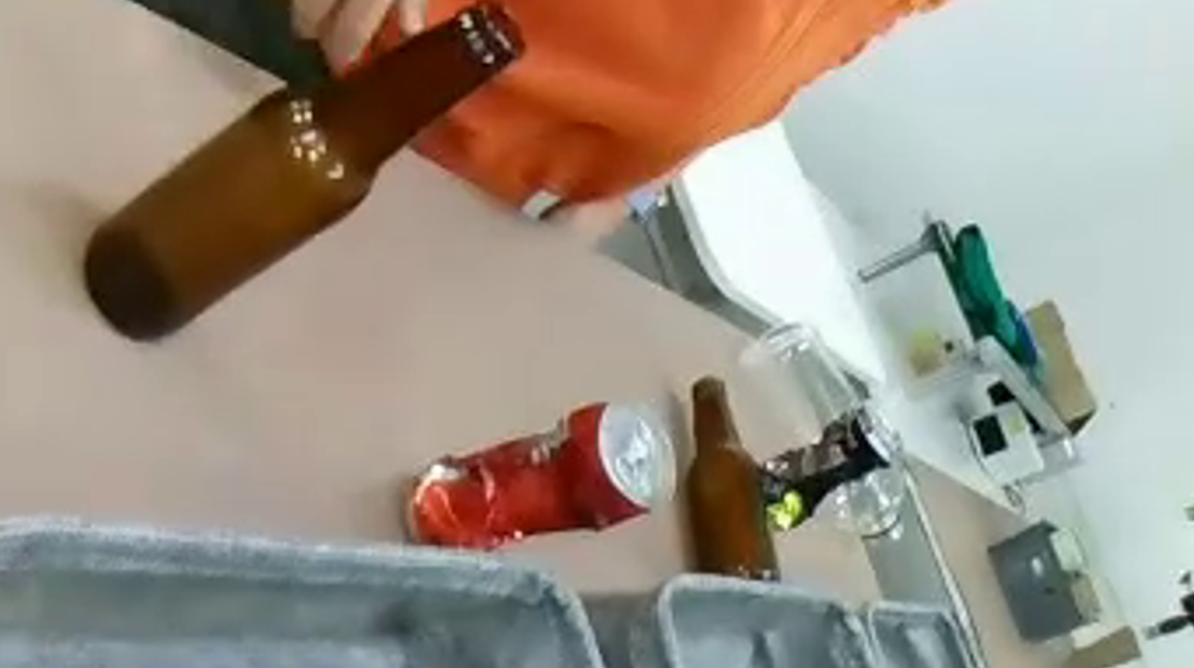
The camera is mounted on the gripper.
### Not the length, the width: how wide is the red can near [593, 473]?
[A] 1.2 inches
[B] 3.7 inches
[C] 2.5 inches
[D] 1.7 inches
[D] 1.7 inches

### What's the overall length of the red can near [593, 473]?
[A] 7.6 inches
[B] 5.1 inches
[B] 5.1 inches

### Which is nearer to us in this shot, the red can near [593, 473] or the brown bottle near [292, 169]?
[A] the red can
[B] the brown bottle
[B] the brown bottle

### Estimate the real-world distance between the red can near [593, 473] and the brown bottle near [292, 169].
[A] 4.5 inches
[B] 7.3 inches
[B] 7.3 inches

